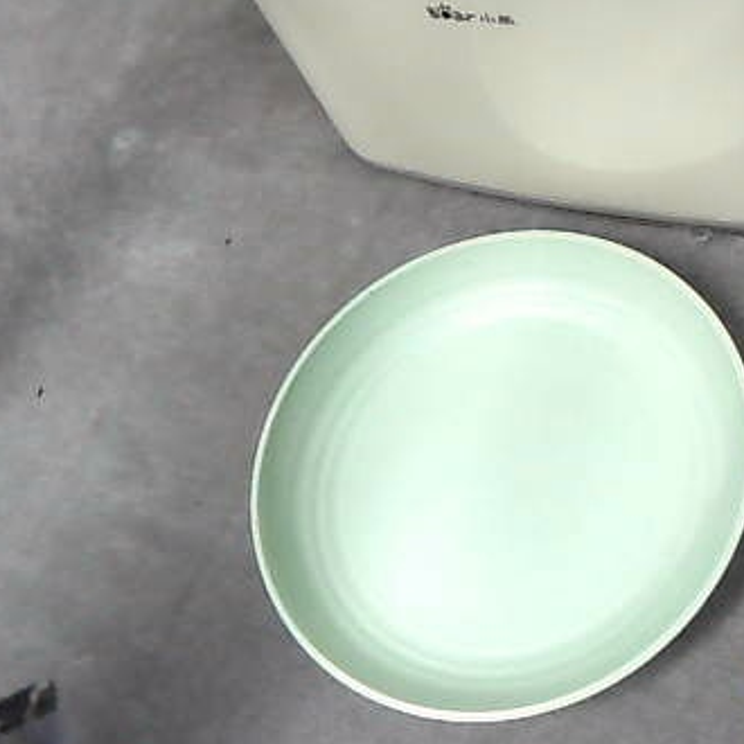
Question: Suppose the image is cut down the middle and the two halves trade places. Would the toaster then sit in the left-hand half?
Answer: yes

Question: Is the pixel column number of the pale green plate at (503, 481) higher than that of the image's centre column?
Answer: yes

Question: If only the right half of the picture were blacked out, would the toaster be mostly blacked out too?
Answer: yes

